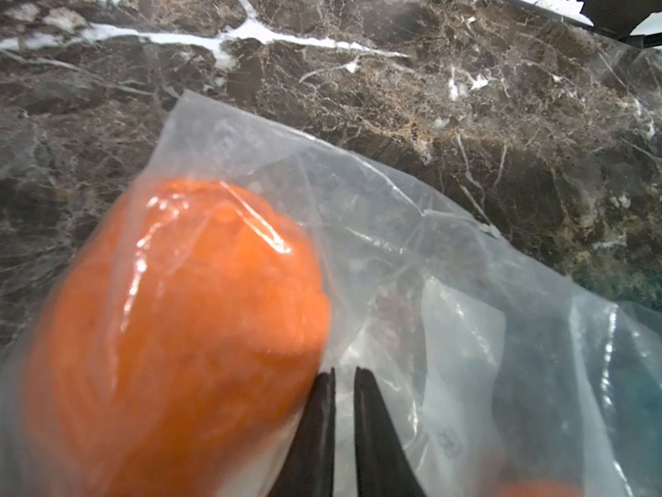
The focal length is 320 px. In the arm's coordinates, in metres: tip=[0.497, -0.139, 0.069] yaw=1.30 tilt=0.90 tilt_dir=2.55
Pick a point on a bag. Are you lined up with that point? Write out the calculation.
Bag: pixel (374, 256)
Going straight down, the gripper lands at: (296, 368)
Error right in the image: about 0.039 m
Error up in the image: about 0.048 m
Image right, in the arm's axes = (cos(yaw), sin(yaw)) = (cos(1.30), sin(1.30)) = (0.267, 0.964)
Image up, in the arm's axes = (-sin(yaw), cos(yaw)) = (-0.964, 0.267)
Move = error right * image right + error up * image up = 0.039 * (0.267, 0.964) + 0.048 * (-0.964, 0.267) = (-0.036, 0.050) m
Target = tip + move = (0.497, -0.139) + (-0.036, 0.050) = (0.461, -0.089) m
Length of the move = sqrt((-0.036)^2 + 0.050^2) = 0.062 m
Lined up (within 0.02 m)? 0.062 >= 0.02, so no
